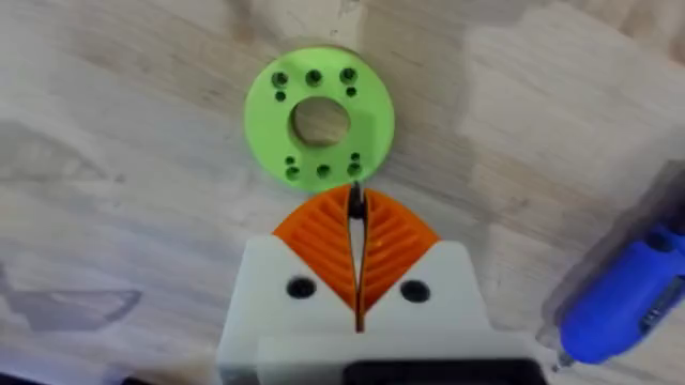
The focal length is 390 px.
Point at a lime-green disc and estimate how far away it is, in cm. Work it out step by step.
Position in the image: (319, 71)
Edge pixels: (248, 137), (390, 98)
Apparent size = √((390 - 248)² + (137 - 98)²) = 147 px
True size ≈ 8.7 cm
Distance = focal length · true size / apparent size = 390 · 8.7 / 147 = 23.1 cm
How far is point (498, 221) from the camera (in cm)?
28.6
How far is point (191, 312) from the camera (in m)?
0.32
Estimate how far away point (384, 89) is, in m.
0.22
